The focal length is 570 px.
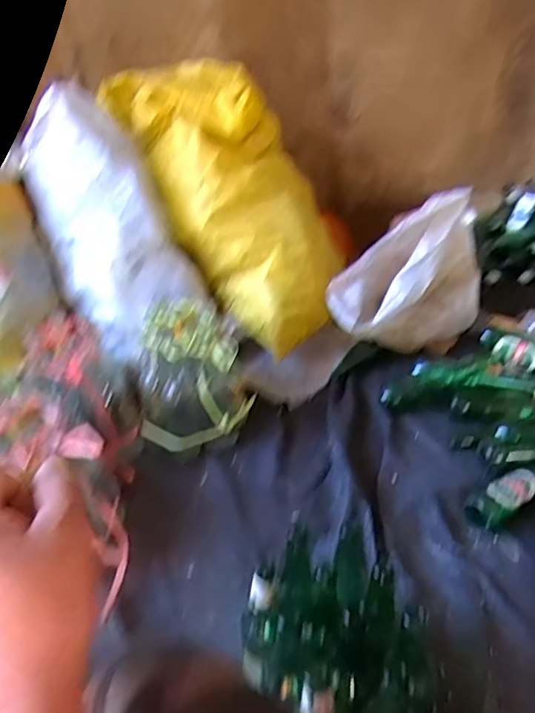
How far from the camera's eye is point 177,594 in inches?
37.02

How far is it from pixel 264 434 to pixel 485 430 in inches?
18.75

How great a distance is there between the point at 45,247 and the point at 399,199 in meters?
1.320

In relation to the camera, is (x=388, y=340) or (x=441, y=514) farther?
(x=388, y=340)

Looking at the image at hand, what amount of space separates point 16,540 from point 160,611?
71.1cm

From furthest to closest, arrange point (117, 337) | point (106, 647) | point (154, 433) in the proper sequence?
point (117, 337), point (154, 433), point (106, 647)

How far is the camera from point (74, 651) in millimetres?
267

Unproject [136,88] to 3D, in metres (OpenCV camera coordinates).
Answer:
(-0.306, -0.626, 1.341)

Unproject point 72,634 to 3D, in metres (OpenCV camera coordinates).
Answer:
(-0.092, 0.130, 0.269)

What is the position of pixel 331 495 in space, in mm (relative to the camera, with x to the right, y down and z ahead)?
(118, 256, 1057)

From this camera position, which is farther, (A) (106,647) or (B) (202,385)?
(B) (202,385)

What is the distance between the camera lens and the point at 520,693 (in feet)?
2.664

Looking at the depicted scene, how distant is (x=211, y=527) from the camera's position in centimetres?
103.6

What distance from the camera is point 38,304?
1304 millimetres

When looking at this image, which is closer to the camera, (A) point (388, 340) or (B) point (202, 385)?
(B) point (202, 385)

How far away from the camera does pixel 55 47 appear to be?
1.348 metres

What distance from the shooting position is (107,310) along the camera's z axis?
51.66 inches

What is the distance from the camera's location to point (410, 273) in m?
1.293

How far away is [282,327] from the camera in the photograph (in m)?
1.337

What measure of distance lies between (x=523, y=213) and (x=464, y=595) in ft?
4.396

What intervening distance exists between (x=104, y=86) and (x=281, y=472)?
100.1 cm

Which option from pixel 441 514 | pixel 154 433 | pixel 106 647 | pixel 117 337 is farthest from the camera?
pixel 117 337

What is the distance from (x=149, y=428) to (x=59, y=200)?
560 mm
